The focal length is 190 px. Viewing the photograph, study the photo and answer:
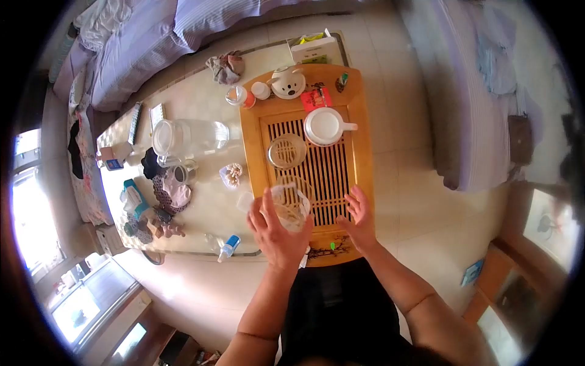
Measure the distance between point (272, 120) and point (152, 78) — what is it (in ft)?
3.947

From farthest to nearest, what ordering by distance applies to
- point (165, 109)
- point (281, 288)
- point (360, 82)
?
1. point (165, 109)
2. point (360, 82)
3. point (281, 288)

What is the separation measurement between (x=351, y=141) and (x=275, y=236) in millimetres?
303

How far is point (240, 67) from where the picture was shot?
1.548 ft

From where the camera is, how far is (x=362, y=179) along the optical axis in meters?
0.462

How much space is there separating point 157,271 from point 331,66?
238.0cm

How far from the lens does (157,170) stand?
0.580m

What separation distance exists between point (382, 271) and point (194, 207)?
63.5 centimetres

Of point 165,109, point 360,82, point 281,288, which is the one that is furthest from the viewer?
point 165,109

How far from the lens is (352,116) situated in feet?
1.440

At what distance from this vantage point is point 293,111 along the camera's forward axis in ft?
1.469

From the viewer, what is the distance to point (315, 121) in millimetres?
366

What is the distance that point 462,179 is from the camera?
0.600 m

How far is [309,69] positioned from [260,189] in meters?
0.341

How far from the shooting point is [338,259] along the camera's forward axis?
52.0cm

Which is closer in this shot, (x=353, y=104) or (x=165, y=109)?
(x=353, y=104)

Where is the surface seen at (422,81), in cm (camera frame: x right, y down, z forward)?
(74.2, -58.6, 84.5)

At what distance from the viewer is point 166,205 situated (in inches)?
23.88

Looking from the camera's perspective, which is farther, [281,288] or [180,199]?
[180,199]

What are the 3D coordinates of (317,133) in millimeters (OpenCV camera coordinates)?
(35, -90, 373)

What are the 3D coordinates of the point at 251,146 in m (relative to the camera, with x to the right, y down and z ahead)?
(-0.126, -0.082, 0.470)

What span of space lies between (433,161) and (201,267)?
180.4 cm

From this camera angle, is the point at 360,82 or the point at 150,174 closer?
the point at 360,82
